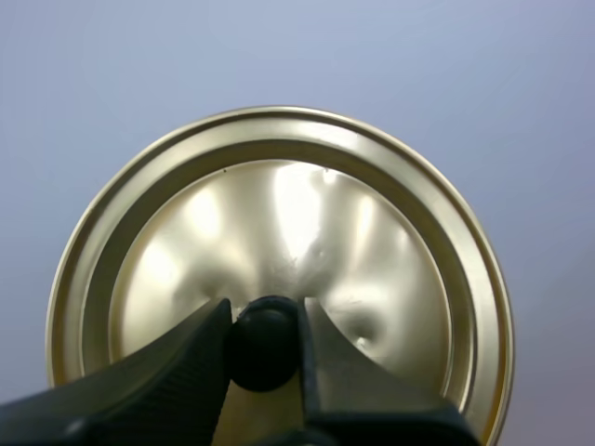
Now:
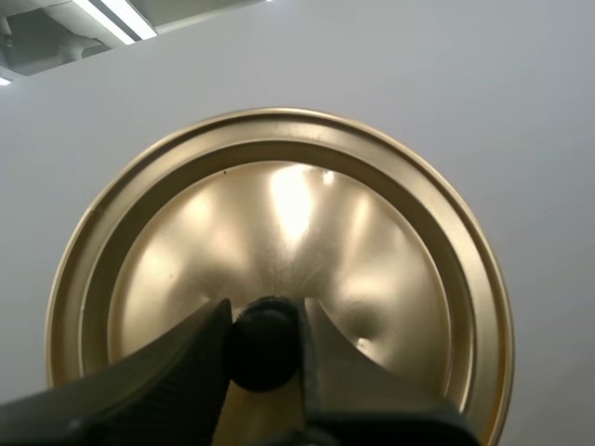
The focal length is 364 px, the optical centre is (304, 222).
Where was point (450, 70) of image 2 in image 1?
out of view
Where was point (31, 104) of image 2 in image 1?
out of view
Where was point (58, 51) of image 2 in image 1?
out of view
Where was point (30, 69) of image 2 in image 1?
out of view
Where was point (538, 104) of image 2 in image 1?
out of view
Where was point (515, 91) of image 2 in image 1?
out of view
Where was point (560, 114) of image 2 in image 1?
out of view
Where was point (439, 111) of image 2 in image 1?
out of view
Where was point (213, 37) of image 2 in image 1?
out of view
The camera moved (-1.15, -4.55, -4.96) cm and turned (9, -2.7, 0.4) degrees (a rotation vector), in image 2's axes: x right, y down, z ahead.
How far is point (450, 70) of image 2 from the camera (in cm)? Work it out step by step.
In image 1: out of view, so can't triangulate
Estimated depth ≈ 36.0 cm
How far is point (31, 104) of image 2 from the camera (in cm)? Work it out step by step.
In image 1: out of view, so can't triangulate
Estimated depth ≈ 37.8 cm
